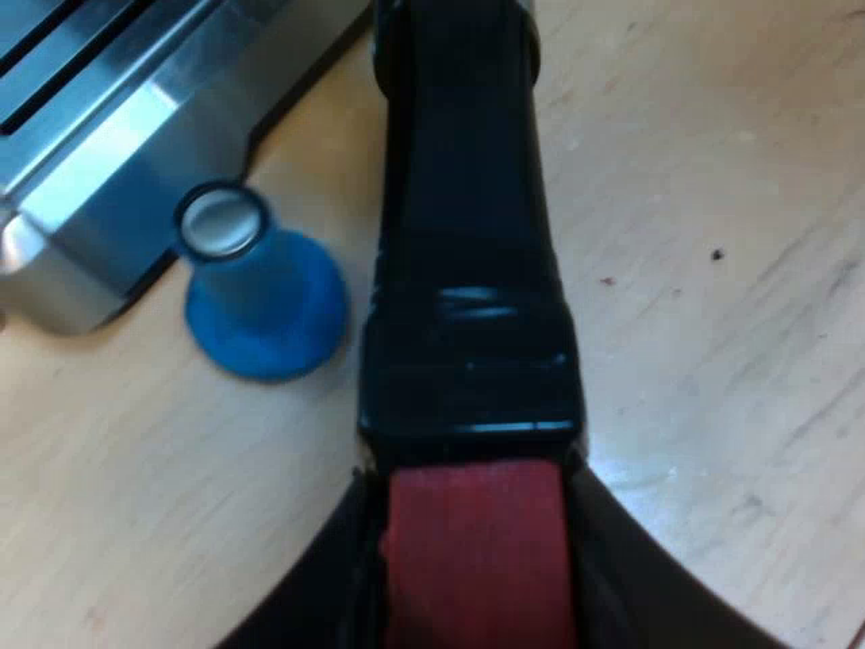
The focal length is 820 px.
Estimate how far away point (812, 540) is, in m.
0.250
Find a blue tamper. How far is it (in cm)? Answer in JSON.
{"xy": [265, 298], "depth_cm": 22.6}
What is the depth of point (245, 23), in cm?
24.0
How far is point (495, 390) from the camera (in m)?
0.090
